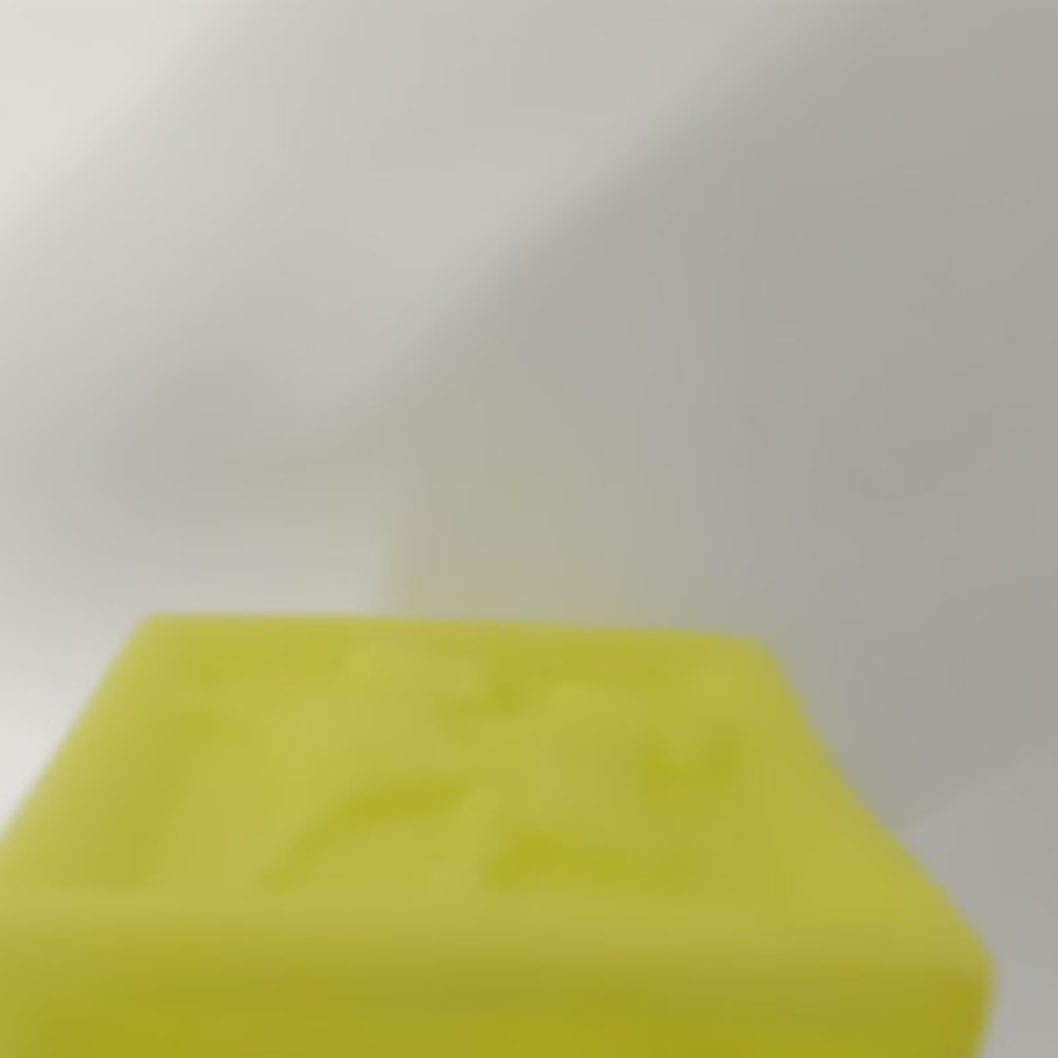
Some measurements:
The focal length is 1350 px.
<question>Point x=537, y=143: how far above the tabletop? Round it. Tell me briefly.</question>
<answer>It's 0 cm up.</answer>
